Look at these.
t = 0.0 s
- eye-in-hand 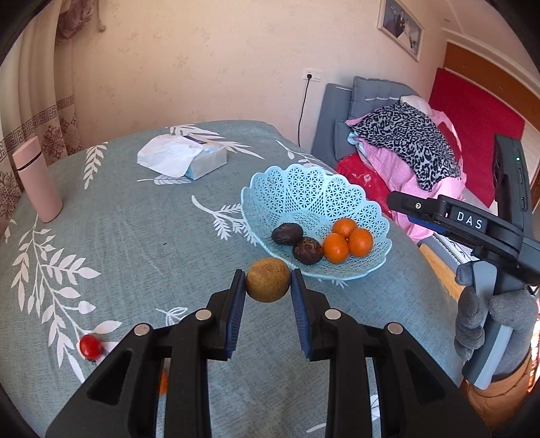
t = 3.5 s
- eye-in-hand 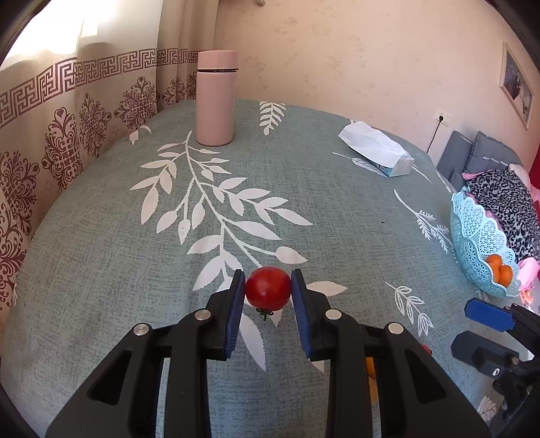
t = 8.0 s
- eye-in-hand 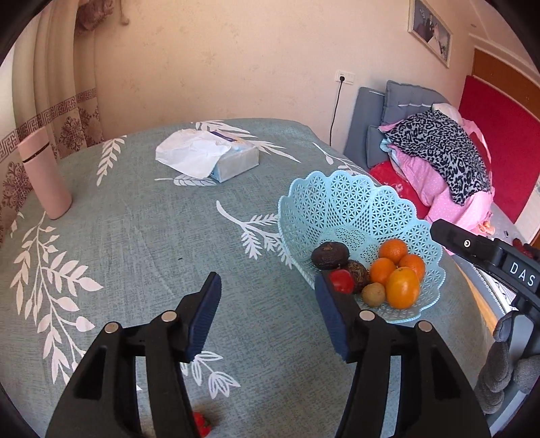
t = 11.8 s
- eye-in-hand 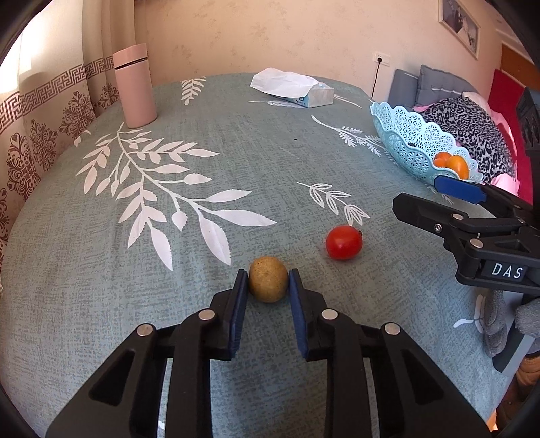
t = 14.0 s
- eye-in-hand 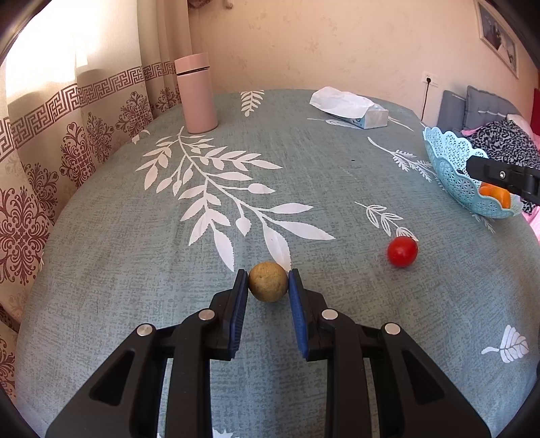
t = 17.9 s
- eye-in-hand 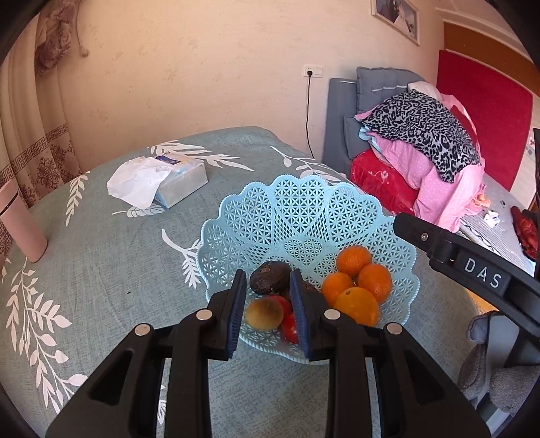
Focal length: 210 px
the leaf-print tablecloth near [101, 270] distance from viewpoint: 210 mm
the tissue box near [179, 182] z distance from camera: 298 mm
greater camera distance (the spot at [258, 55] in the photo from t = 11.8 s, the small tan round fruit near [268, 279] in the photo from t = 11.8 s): The spot at [258, 55] in the photo from t = 11.8 s
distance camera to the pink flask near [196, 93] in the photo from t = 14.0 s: 310 mm
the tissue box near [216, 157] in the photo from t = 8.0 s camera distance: 288 mm
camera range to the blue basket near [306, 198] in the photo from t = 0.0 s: 352 mm
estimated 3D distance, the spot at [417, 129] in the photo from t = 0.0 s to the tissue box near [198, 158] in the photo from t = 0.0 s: 1498 mm
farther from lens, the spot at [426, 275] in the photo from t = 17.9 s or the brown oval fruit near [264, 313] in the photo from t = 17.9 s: The spot at [426, 275] in the photo from t = 17.9 s
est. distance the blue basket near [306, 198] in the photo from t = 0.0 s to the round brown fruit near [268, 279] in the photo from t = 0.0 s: 263 mm
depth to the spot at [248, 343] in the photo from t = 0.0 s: 185 mm
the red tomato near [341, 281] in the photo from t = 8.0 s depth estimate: 179 mm
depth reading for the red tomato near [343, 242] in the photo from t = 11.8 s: 136 mm
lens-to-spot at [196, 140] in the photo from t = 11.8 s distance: 253 mm
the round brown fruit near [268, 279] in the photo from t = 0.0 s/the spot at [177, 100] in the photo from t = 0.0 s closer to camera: The round brown fruit near [268, 279] in the photo from t = 0.0 s
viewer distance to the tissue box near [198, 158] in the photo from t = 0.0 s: 341 mm
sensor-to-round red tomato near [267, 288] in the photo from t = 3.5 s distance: 114 mm
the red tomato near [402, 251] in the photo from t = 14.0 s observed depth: 128 mm
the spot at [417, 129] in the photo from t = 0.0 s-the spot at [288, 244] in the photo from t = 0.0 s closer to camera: The spot at [288, 244] in the photo from t = 0.0 s
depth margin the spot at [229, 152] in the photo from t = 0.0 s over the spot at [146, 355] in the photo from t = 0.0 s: 403 mm
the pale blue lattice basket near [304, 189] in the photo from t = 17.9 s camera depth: 265 mm
